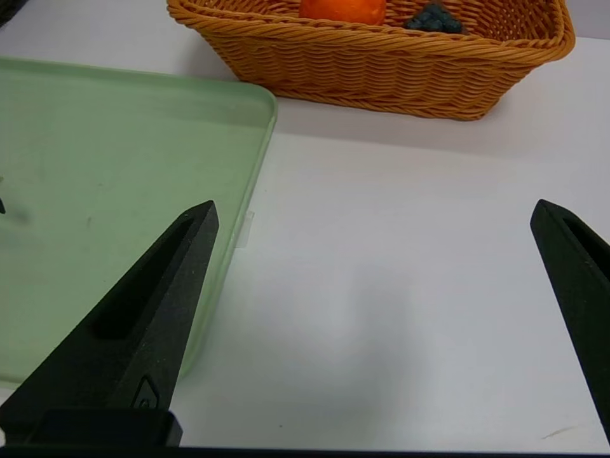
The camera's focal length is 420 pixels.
Could you estimate how far the point at (359, 113) is from the camera?
(A) 0.37 metres
(B) 0.62 metres
(A) 0.37 metres

Which one's further back, the point at (269, 195) or the point at (430, 263)?
(A) the point at (269, 195)
(B) the point at (430, 263)
(A) the point at (269, 195)

Estimate depth: the point at (190, 233).
(A) 0.11 metres
(B) 0.03 metres
(C) 0.06 metres
(D) 0.02 metres
(A) 0.11 metres

